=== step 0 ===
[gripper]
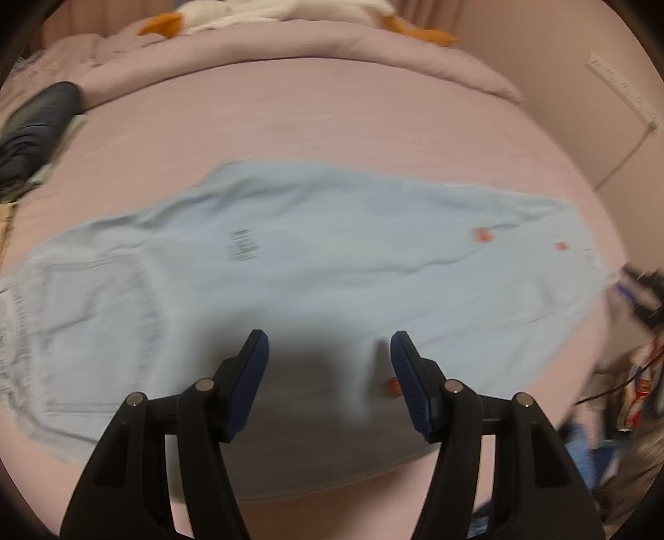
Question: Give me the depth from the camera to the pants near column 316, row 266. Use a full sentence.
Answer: The pants near column 316, row 266 are at a depth of 15.0 centimeters.

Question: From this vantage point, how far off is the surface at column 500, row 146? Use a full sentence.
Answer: Measured from the camera, the surface at column 500, row 146 is 32.8 centimeters away.

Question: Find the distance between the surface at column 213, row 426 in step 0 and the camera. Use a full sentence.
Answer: The surface at column 213, row 426 in step 0 sits 6.0 centimeters from the camera.

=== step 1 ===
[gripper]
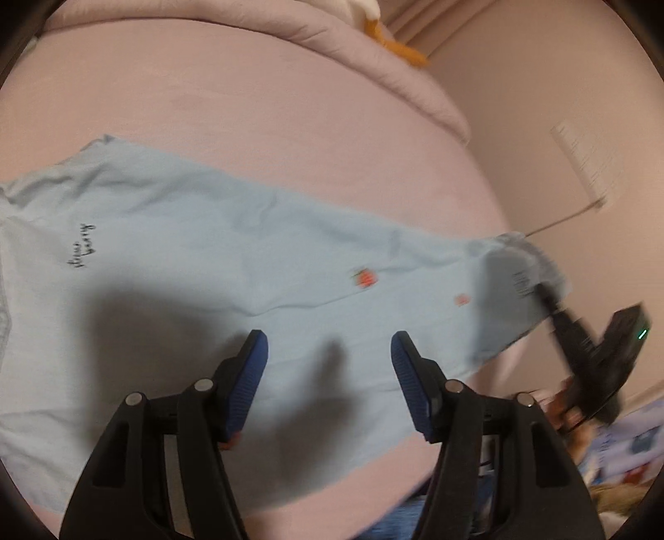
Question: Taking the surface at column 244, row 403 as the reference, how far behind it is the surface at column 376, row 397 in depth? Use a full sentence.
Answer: Measured from the camera, the surface at column 376, row 397 sits behind the surface at column 244, row 403 by 8.0 centimeters.

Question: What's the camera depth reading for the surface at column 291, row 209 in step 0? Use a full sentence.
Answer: The surface at column 291, row 209 in step 0 is at a depth of 16.1 centimeters.

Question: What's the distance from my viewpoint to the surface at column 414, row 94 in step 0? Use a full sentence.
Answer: The range from the camera to the surface at column 414, row 94 in step 0 is 34.7 centimeters.

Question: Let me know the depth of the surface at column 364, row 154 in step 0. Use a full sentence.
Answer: The depth of the surface at column 364, row 154 in step 0 is 22.4 centimeters.

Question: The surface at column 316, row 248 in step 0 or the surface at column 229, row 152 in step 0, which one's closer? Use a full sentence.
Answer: Of the surface at column 316, row 248 in step 0 and the surface at column 229, row 152 in step 0, the one nearer the lens is the surface at column 316, row 248 in step 0.

